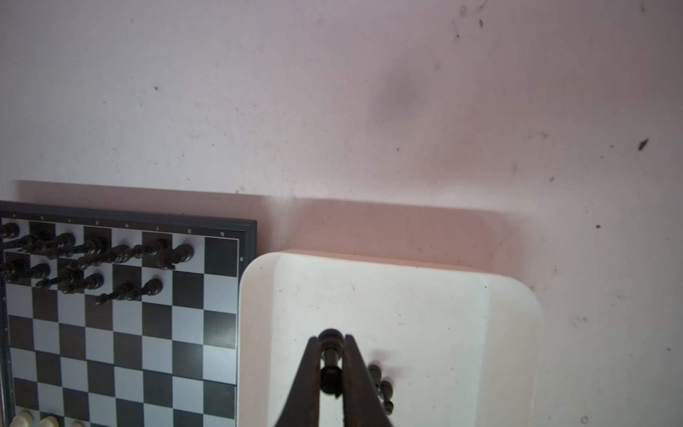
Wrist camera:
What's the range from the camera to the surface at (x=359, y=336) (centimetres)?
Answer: 19.2 centimetres
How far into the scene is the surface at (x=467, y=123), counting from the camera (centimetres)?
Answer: 17.3 centimetres
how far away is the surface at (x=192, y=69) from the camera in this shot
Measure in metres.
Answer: 0.197 metres
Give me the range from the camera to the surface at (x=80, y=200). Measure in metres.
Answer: 0.220 metres
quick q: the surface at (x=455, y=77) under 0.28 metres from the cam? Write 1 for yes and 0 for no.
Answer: 1
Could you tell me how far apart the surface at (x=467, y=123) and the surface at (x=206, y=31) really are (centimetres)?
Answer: 21.4 centimetres
